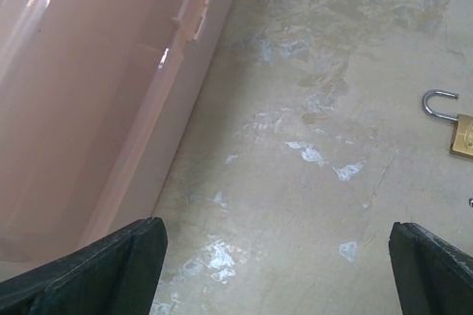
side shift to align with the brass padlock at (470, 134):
right by 163 millimetres
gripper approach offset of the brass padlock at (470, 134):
186 millimetres
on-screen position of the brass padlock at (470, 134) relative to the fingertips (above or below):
above
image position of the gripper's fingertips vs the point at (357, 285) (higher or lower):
higher
